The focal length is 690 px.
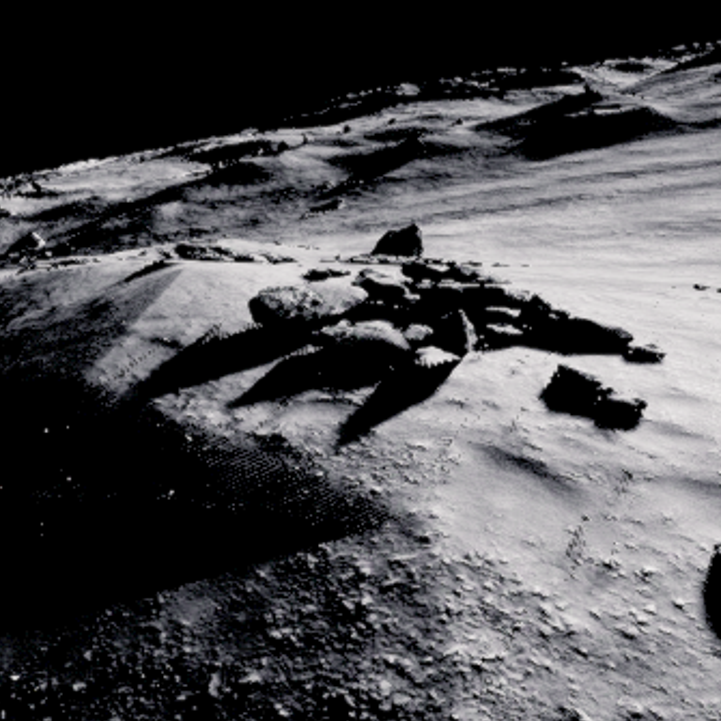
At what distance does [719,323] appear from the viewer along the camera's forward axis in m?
12.5

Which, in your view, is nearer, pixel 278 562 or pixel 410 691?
pixel 410 691

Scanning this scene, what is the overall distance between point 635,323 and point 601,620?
8363 mm

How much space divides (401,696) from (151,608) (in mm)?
2322

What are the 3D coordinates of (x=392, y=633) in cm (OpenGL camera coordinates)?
(24, -177, -473)

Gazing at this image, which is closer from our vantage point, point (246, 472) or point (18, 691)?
point (18, 691)

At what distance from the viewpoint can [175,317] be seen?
37.5 ft

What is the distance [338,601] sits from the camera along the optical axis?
5.14 meters

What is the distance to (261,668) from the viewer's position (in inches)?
190

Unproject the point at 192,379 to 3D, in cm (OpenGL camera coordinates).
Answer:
(-203, -20, -883)

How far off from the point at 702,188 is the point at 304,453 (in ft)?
234

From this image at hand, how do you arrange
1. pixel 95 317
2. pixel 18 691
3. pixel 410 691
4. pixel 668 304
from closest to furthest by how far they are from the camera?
pixel 410 691 → pixel 18 691 → pixel 95 317 → pixel 668 304

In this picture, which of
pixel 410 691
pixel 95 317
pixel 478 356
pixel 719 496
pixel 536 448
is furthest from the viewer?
pixel 95 317

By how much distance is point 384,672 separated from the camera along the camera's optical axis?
4.48 m

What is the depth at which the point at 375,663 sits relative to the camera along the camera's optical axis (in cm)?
456

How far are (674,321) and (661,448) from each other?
21.6 feet

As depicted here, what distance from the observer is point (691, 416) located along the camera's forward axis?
7451 mm

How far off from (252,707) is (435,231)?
66241 mm

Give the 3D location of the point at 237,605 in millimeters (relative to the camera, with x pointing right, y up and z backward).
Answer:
(-875, -1790, -5431)

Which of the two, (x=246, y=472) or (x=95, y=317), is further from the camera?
(x=95, y=317)

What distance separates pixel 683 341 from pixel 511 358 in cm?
349

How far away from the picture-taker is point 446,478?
6.19 m

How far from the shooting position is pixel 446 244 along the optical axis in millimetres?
53718
